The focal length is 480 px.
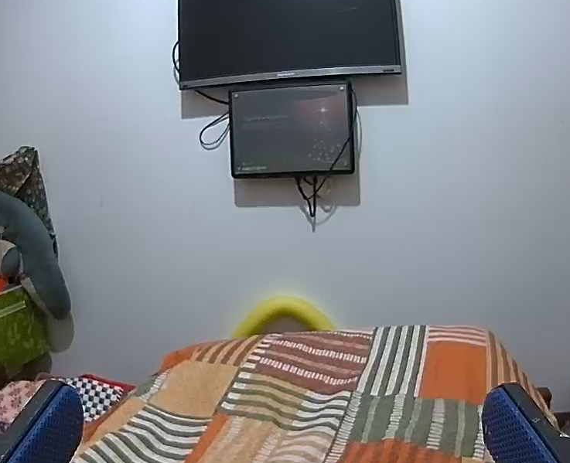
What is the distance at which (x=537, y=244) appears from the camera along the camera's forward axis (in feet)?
4.770

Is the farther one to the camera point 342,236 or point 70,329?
point 70,329

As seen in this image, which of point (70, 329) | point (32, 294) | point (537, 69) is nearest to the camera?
point (537, 69)

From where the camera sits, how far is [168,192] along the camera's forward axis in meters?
1.664

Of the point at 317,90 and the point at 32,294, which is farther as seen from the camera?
the point at 32,294

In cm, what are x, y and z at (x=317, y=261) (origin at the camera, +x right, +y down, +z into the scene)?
(10.8, 10.0, 159.8)

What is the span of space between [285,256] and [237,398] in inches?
35.58

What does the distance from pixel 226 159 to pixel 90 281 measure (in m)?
0.731

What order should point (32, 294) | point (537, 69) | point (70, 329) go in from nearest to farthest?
point (537, 69)
point (32, 294)
point (70, 329)

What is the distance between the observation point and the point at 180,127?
5.356ft

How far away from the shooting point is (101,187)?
171.1 centimetres

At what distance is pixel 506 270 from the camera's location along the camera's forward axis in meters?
1.483

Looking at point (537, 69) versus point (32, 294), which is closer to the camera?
point (537, 69)

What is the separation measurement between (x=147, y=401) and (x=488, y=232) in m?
1.204

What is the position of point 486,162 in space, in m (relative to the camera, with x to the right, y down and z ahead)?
(0.656, -0.230, 1.460)

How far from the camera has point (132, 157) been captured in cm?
167.7

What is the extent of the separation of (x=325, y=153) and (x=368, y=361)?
0.800m

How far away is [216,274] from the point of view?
1666 mm

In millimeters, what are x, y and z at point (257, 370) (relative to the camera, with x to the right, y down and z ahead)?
(-46, 237, 793)

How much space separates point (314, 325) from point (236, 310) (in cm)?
28.4

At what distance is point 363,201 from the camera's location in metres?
1.548

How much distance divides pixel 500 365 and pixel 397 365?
19.6cm

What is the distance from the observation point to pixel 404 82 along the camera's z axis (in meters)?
1.481
